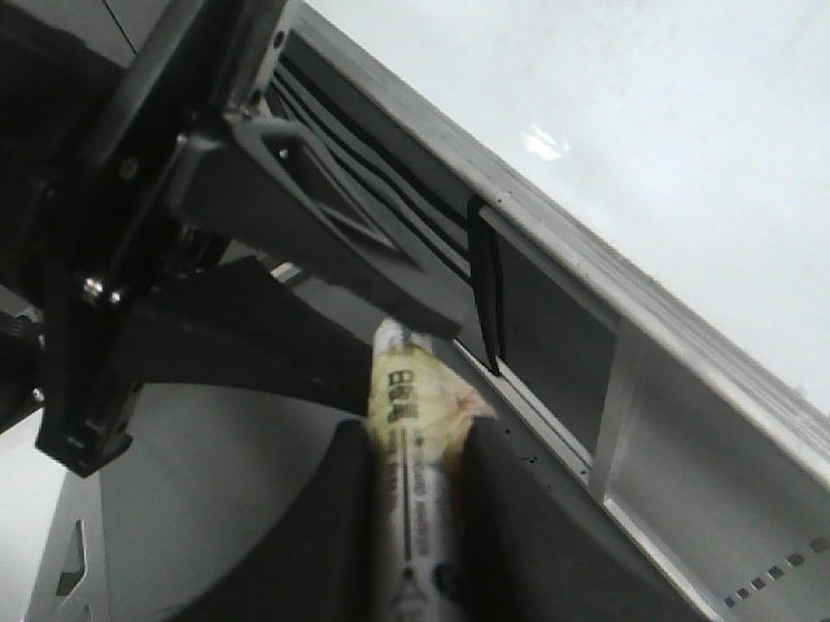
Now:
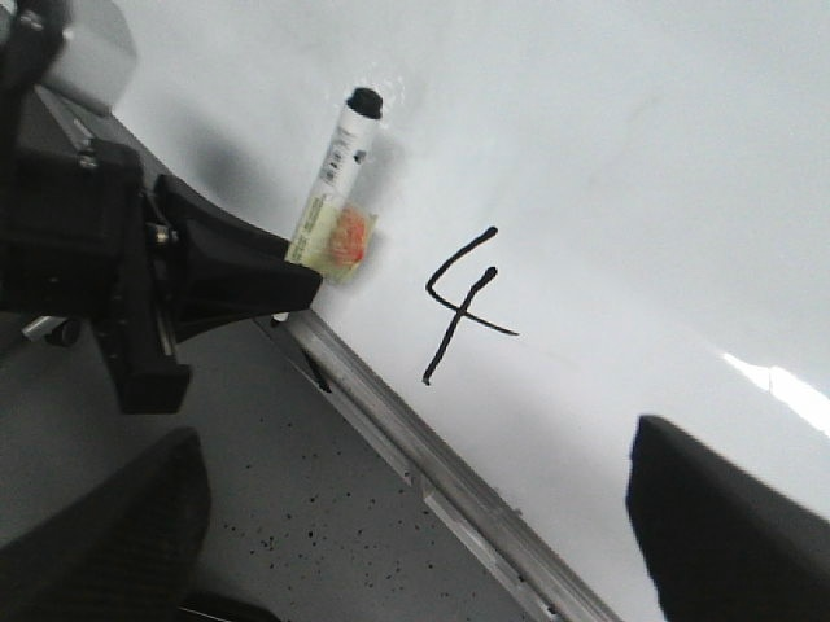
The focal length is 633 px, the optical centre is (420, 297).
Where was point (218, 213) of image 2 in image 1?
moved
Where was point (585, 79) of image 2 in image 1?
out of view
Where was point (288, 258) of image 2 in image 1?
moved
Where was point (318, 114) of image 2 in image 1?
out of view
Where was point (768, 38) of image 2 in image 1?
out of view
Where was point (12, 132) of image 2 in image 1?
moved
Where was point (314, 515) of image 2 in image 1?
hidden
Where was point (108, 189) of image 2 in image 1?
moved
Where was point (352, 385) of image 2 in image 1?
[592, 270]
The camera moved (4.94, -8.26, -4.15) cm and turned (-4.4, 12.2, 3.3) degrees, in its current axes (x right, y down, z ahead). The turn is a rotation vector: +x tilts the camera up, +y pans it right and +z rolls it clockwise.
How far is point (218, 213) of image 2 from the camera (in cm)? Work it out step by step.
Match in image 1: it moved, so can't triangulate
Estimated depth ≈ 26.5 cm
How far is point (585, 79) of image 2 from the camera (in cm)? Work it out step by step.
Match in image 1: out of view, so can't triangulate
Estimated depth ≈ 26.3 cm
